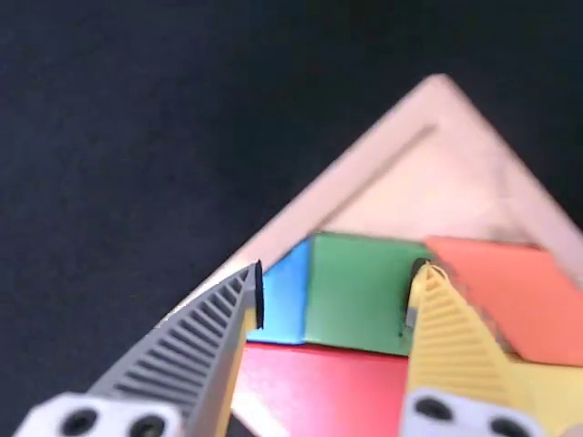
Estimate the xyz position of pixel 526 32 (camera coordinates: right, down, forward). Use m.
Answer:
(0.065, -0.052, 0.113)

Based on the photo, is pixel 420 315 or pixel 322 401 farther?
pixel 322 401

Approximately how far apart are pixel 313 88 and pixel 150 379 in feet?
0.289

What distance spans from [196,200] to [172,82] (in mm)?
37

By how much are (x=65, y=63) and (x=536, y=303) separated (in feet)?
0.534

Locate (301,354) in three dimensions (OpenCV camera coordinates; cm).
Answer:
(0.4, 4.4, 13.5)

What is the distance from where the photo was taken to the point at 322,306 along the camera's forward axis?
132 millimetres

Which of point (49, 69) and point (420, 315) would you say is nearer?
point (420, 315)

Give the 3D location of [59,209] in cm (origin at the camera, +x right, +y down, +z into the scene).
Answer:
(-7.8, -0.3, 13.9)

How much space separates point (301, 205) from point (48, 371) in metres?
0.112

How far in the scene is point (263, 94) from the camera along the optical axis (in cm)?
12.4

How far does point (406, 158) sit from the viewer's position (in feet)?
0.399

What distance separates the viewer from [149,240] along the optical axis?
0.451 feet

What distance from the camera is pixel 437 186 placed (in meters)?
0.122

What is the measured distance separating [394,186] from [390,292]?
1.32 inches

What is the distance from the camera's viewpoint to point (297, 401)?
139 mm

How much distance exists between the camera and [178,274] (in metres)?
0.139

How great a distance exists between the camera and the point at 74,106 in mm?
132

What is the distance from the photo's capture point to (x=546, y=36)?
0.113 m

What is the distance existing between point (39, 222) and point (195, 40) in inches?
3.18

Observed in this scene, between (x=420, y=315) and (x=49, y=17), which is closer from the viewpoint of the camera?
(x=420, y=315)
